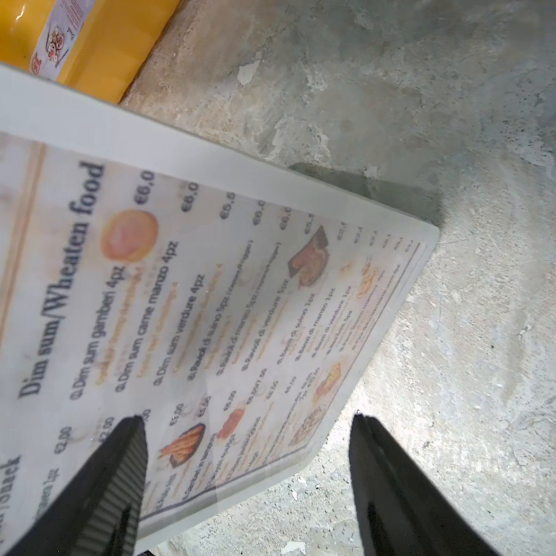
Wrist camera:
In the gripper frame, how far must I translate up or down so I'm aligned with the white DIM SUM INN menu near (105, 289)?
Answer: up: 36 millimetres
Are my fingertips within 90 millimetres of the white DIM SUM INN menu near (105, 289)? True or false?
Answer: true
